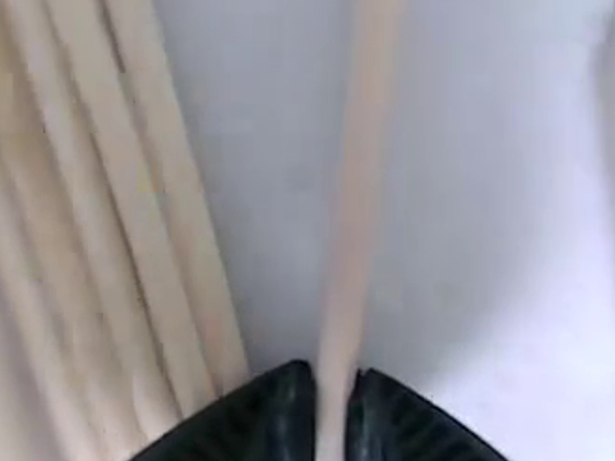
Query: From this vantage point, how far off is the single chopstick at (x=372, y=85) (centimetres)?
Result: 11.7 cm
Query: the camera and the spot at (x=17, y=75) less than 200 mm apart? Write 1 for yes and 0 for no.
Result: 1
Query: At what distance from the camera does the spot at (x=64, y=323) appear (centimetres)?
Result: 12.2 cm
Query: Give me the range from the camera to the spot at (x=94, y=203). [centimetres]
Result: 11.9 cm
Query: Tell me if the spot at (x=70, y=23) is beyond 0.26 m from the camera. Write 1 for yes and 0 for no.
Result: 0
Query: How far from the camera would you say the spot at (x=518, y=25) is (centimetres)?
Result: 11.5 cm
